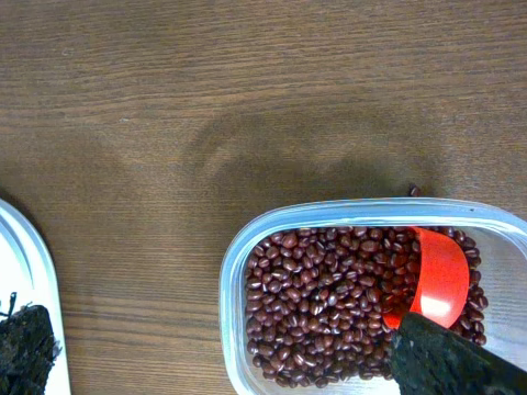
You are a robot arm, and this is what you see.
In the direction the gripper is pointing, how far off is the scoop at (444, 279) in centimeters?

7.2 cm.

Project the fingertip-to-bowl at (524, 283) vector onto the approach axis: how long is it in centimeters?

7.9 cm.

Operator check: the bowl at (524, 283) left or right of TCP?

Right.

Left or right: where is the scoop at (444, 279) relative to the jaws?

Right.

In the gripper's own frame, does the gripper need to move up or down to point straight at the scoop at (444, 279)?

Down.

